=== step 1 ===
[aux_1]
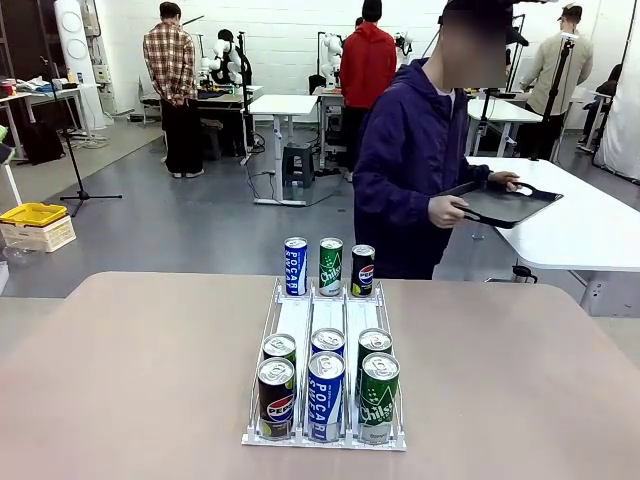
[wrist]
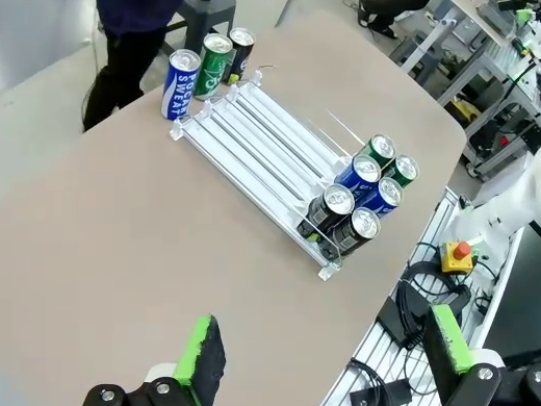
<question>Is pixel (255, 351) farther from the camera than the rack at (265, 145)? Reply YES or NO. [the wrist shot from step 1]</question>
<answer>NO.</answer>
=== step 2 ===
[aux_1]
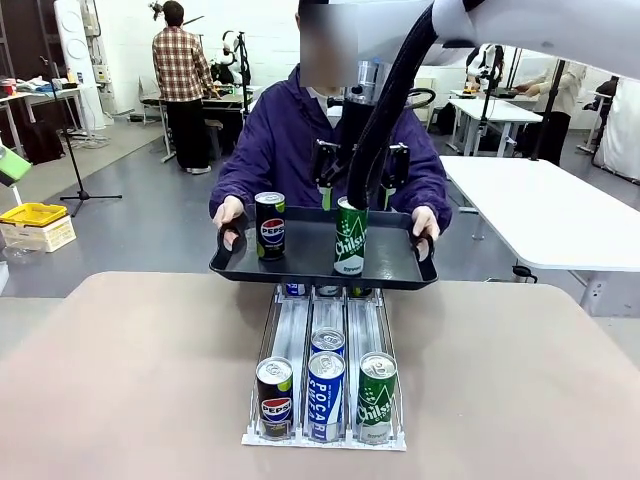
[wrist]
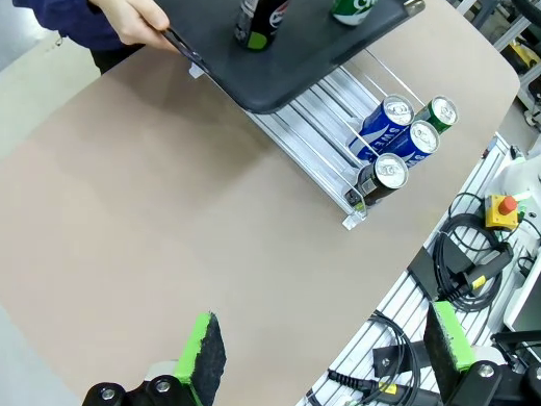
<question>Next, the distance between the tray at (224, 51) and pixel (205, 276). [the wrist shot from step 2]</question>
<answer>I get 309 millimeters.</answer>
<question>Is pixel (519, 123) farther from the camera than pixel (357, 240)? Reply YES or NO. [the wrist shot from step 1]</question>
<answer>YES.</answer>
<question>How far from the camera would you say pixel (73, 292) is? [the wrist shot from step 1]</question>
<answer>It's 485 millimeters away.</answer>
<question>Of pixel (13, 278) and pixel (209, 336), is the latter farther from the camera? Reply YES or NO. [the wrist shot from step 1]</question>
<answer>NO.</answer>
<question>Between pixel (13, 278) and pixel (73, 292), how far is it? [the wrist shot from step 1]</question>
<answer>~100 millimeters</answer>
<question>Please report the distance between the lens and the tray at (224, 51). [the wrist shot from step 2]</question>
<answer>That's 462 millimeters.</answer>
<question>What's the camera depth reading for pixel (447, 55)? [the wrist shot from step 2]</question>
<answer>About 774 millimeters from the camera.</answer>
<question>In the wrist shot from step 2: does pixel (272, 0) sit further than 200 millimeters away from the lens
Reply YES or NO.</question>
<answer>YES.</answer>
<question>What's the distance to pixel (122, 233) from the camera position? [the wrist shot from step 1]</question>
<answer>Close to 550 millimeters.</answer>
